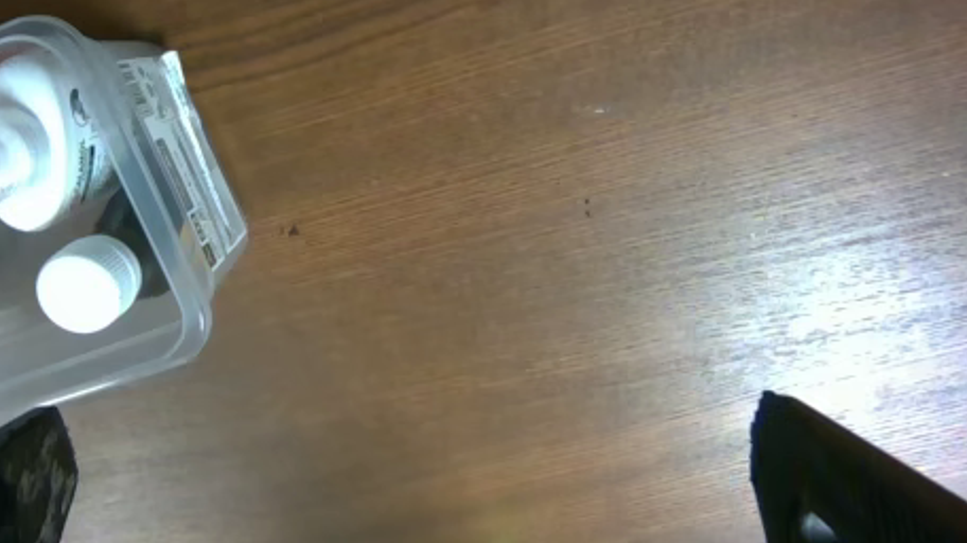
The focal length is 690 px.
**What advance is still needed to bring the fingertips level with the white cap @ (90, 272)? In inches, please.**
4.9 inches

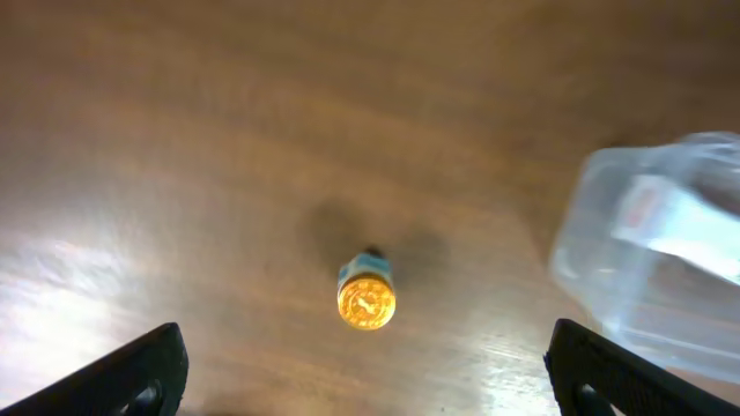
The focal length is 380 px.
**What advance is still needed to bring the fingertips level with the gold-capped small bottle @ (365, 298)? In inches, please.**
5.1 inches

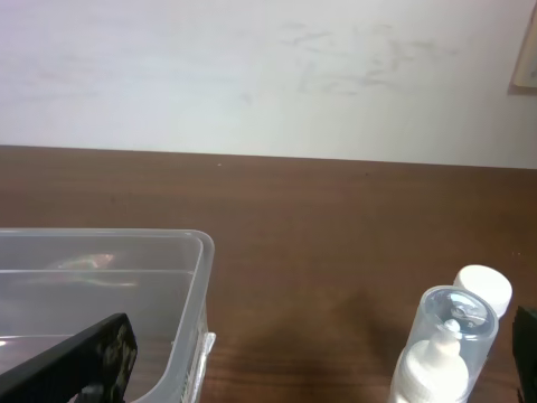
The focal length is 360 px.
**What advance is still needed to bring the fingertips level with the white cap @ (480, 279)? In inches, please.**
3.9 inches

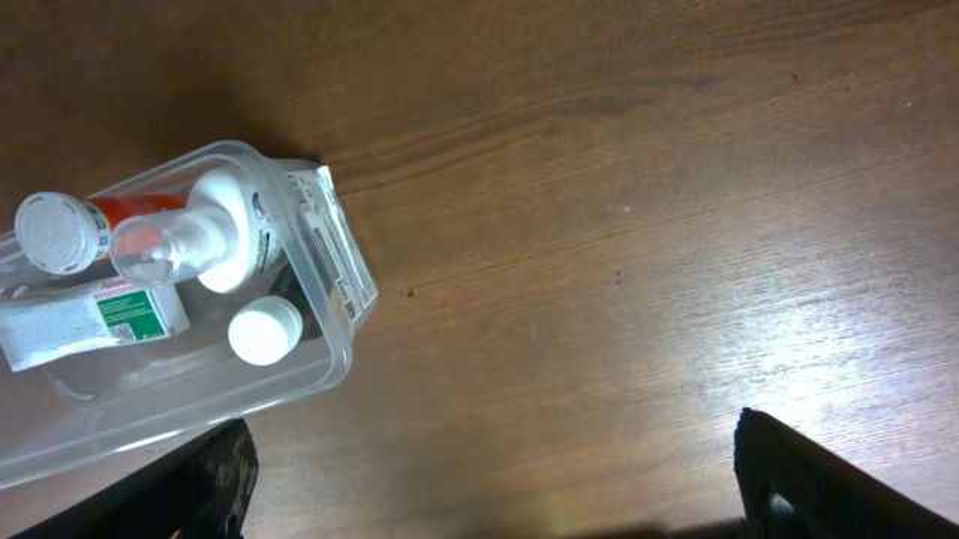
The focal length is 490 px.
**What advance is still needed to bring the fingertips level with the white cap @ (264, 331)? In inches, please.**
4.9 inches

